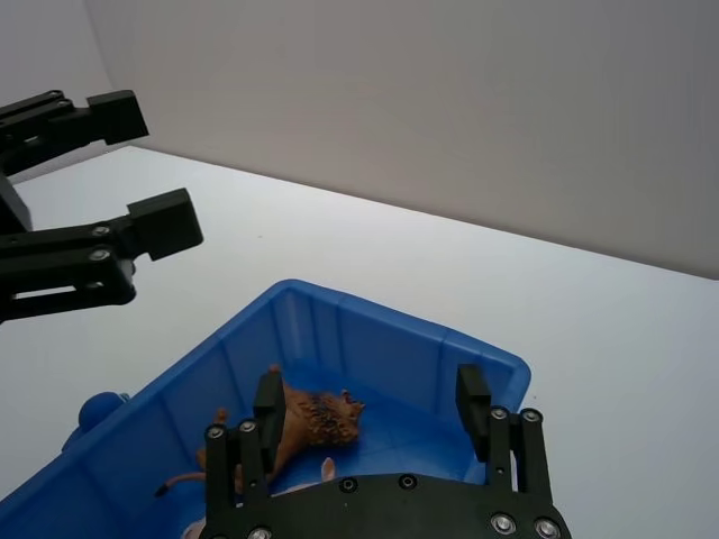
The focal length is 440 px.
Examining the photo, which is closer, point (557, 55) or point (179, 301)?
point (557, 55)

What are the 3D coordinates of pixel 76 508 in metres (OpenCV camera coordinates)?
(-0.143, 0.122, 0.223)

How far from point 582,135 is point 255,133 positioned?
42.2 cm

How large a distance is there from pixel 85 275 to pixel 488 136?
42.4cm

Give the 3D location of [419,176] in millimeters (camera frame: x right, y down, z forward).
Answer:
(75, -112, 532)

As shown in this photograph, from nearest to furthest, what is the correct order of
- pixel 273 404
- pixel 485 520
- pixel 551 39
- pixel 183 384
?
pixel 485 520
pixel 273 404
pixel 183 384
pixel 551 39

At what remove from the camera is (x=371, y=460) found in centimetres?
28.1

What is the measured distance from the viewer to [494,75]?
1.408ft

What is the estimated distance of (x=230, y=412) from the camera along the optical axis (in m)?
0.30

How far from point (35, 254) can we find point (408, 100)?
431 mm

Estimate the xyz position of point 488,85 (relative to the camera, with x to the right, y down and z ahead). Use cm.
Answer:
(13.0, -18.3, 43.7)

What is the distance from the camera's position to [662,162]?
0.39 metres

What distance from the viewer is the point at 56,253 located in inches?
5.11

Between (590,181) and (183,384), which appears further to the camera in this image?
(590,181)

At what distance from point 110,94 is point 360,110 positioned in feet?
1.24

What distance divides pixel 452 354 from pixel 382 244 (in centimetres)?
24.2

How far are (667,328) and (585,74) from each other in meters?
0.23

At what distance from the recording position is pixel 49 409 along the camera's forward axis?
1.136 ft

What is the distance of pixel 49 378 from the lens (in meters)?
0.37

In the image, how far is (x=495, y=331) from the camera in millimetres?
377

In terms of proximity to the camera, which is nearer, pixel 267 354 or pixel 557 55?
pixel 267 354

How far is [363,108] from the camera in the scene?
52.1 centimetres

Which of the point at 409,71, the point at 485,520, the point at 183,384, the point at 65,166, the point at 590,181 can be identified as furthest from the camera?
the point at 65,166
